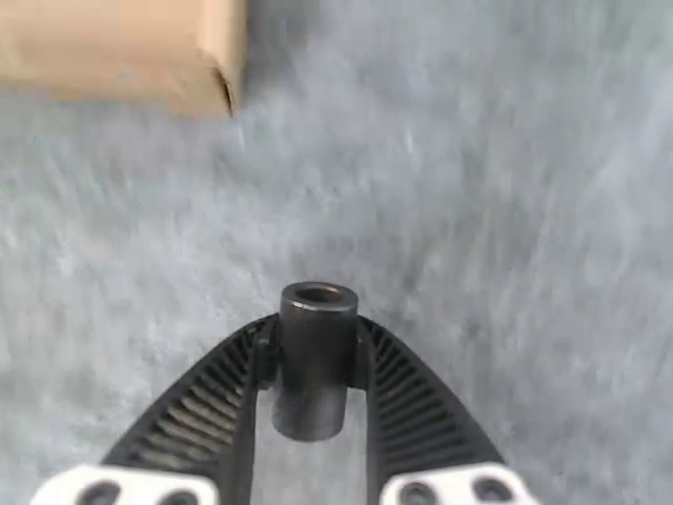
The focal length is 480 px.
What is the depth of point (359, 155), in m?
0.138
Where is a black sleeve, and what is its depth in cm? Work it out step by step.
Pixel: (314, 364)
Endpoints: (317, 440), (321, 282)
Span in pixels = sqrt((321 - 317)**2 + (440 - 282)**2) = 158 px
True span ~ 3.9 cm
Depth = focal length * true span / span in pixels = 480 * 3.9 / 158 = 11.8 cm
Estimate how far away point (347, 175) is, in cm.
13.8
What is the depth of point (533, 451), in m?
0.145
